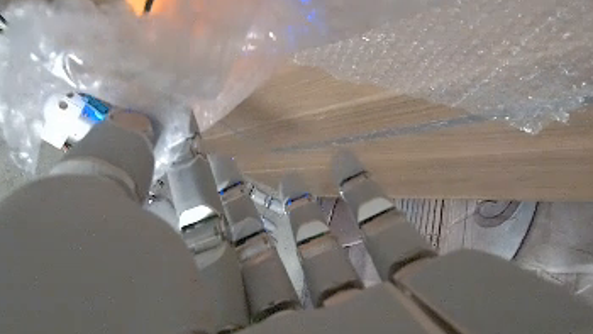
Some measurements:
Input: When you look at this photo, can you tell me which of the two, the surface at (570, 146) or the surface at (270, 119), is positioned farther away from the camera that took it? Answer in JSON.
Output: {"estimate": "surface at (270, 119)"}
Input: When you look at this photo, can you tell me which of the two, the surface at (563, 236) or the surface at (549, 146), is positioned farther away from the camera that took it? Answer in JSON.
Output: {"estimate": "surface at (563, 236)"}
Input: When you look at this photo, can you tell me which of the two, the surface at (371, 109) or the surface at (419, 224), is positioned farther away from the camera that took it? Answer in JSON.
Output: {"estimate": "surface at (419, 224)"}
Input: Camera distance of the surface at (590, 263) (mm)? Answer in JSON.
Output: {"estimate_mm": 576}
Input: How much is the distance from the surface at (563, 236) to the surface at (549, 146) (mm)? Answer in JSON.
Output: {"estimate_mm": 200}
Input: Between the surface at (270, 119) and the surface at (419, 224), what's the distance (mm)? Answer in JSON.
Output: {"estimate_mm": 377}
